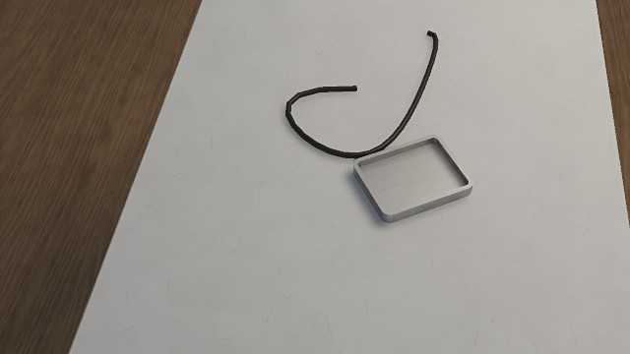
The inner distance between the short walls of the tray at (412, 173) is 9.6 centimetres.
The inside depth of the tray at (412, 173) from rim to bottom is 0.9 centimetres.
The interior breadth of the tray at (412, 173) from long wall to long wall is 7.3 centimetres.
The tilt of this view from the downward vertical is 41 degrees.
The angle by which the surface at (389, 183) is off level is 0 degrees.
